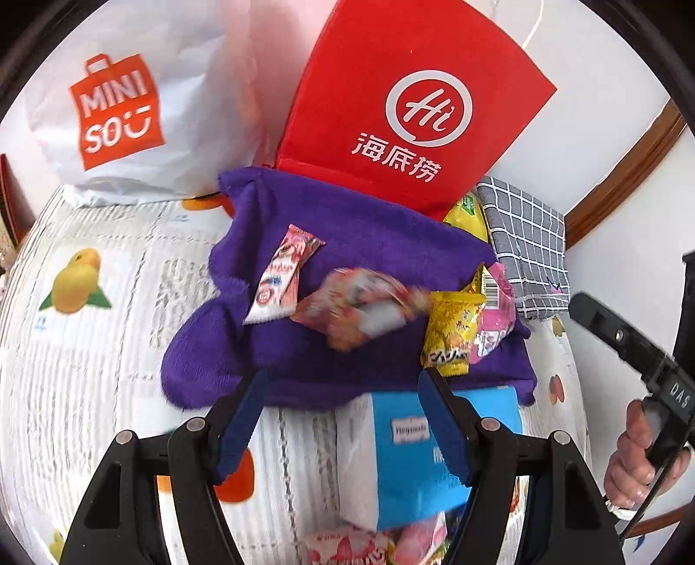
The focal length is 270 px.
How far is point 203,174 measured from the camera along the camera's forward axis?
0.200 meters

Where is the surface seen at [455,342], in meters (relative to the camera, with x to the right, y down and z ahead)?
(0.097, 0.035, 0.215)

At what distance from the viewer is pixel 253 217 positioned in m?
0.213

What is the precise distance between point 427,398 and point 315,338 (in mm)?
122

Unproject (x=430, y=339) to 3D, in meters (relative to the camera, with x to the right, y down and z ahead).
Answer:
(0.081, 0.035, 0.235)

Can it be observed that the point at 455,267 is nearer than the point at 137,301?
No

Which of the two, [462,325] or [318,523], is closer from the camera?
[318,523]

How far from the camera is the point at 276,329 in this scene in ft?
0.649

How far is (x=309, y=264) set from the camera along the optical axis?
0.240 meters

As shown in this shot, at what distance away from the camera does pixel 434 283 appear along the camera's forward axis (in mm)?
298

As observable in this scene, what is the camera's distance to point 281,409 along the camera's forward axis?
0.575 feet

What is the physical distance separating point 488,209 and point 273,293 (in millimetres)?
341

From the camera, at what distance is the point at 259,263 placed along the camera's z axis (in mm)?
219

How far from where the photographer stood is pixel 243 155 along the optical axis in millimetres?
218

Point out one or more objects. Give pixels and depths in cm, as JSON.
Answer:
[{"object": "red paper bag", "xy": [408, 108], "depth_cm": 18.8}, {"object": "purple towel", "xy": [348, 226], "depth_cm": 27.9}, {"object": "pink-white bar packet", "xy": [282, 274], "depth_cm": 18.7}, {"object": "panda snack bag", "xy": [361, 308], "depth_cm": 17.8}, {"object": "yellow corn snack bag", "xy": [452, 335], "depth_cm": 21.8}, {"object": "pink packet", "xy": [495, 308], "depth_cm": 23.6}]

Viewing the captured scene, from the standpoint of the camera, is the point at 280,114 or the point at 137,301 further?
the point at 280,114

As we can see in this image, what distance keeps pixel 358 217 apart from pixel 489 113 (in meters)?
0.185
